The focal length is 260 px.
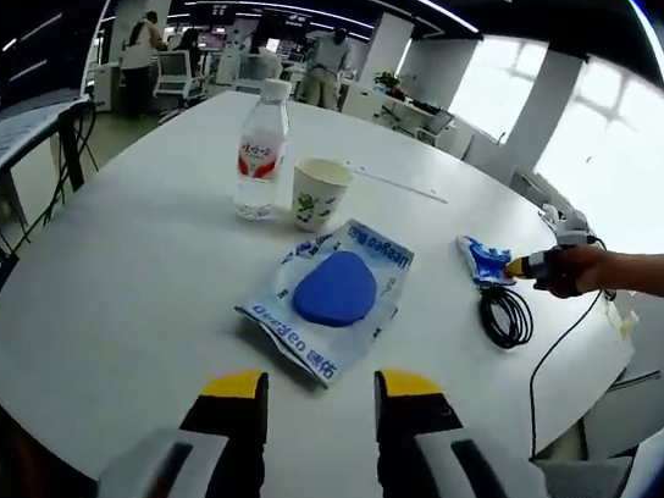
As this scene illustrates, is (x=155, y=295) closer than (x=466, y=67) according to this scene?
Yes

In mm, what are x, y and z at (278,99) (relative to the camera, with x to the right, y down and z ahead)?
(-54, -159, 236)

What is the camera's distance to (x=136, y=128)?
195.0 centimetres

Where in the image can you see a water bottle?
(261,153)

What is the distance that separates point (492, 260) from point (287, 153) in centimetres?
45.8

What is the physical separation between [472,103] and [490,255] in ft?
14.054

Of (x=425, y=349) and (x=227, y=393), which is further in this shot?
(x=425, y=349)

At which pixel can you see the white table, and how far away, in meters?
[119, 299], 0.183 meters

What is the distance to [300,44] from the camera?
2.414m

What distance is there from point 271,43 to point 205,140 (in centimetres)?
292.6

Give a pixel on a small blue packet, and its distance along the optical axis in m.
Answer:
(481, 260), 0.403 m

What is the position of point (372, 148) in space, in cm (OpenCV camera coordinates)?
(12.1, -29.6, 71.0)

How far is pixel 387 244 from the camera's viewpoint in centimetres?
32.7

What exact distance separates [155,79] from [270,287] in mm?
2999

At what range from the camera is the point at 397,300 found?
0.282 meters

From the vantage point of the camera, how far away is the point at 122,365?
0.145 metres

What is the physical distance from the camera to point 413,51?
4528 millimetres

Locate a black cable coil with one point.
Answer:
(508,314)

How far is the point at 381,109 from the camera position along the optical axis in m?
2.973

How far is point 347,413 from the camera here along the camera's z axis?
0.185 metres

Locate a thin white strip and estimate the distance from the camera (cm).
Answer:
(393, 183), 55.9 cm

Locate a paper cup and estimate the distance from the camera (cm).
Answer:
[321, 193], 29.4 cm

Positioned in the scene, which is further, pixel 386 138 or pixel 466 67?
pixel 466 67
